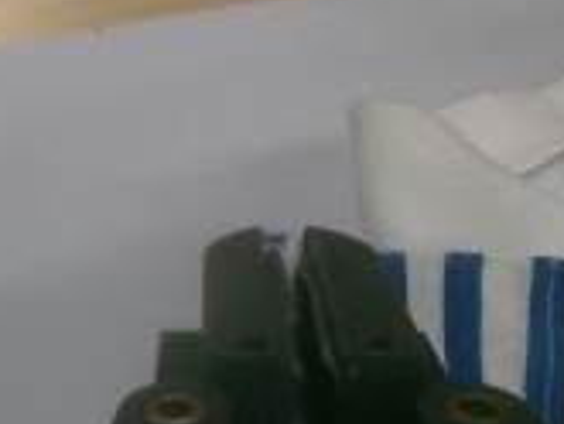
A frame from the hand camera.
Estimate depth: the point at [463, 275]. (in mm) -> 140 millimeters.
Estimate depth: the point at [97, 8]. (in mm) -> 295 millimeters.
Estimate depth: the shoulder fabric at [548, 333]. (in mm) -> 141 millimeters.
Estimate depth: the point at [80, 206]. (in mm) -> 197 millimeters.
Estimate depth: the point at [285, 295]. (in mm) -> 96 millimeters.
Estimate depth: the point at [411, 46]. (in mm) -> 305 millimeters.
